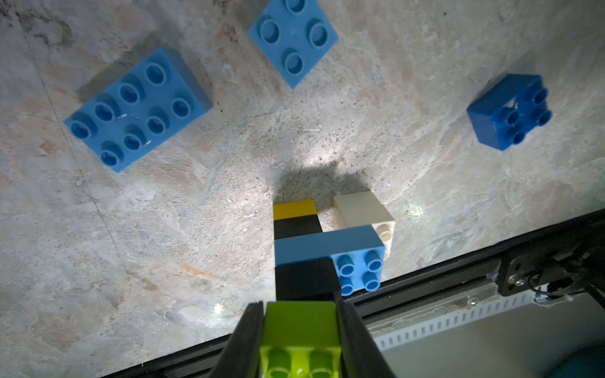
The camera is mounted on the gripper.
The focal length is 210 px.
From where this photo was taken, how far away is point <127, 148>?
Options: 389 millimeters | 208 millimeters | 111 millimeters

111 millimeters

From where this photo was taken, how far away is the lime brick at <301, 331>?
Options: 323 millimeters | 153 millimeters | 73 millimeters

73 millimeters

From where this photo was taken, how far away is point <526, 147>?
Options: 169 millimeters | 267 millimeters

169 millimeters

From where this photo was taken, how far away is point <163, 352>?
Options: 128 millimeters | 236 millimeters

236 millimeters

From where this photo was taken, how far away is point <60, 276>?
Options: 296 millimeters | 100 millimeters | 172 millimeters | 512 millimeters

172 millimeters

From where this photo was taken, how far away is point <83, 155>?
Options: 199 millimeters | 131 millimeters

131 millimeters

